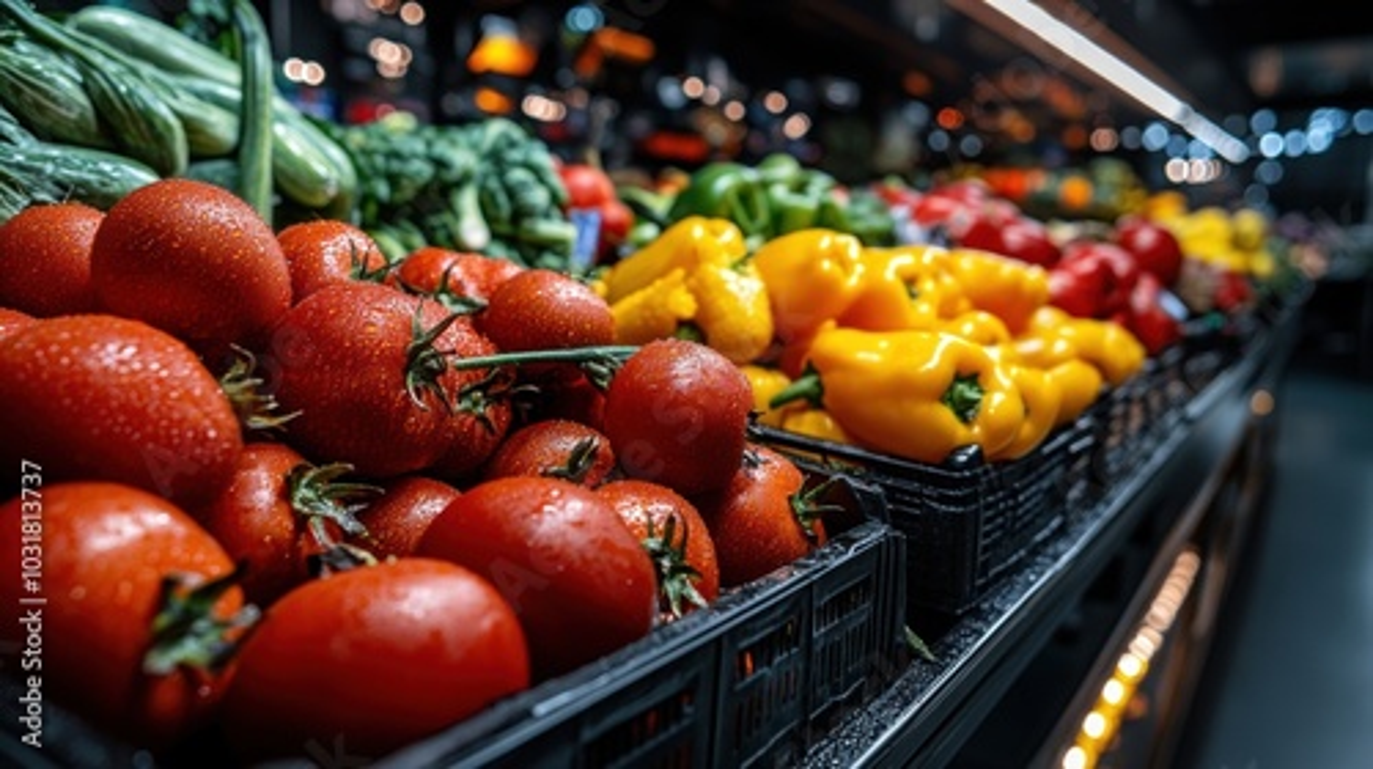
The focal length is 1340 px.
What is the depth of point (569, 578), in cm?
36.7
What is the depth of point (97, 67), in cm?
58.2
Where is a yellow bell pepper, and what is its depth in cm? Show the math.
Location: (910, 391)
Edges: (800, 377), (1022, 413)
Size in pixels = √((1022 − 800)² + (413 − 377)²) = 225 px
Physical size ≈ 10.0 cm
Distance = focal length × physical size ÷ size in pixels = 1340 × 10.0 ÷ 225 = 59.6 cm
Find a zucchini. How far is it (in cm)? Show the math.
Location: (289, 146)
Edges: (177, 78), (350, 193)
Size in pixels = √((350 − 177)² + (193 − 78)²) = 208 px
Physical size ≈ 10.3 cm
Distance = focal length × physical size ÷ size in pixels = 1340 × 10.3 ÷ 208 = 66.4 cm
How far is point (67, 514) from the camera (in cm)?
34.2
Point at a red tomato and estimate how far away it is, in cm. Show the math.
Location: (374, 660)
Edges: (223, 704), (517, 622)
Size in pixels = √((517 − 223)² + (704 − 622)²) = 305 px
Physical size ≈ 7.7 cm
Distance = focal length × physical size ÷ size in pixels = 1340 × 7.7 ÷ 305 = 33.8 cm
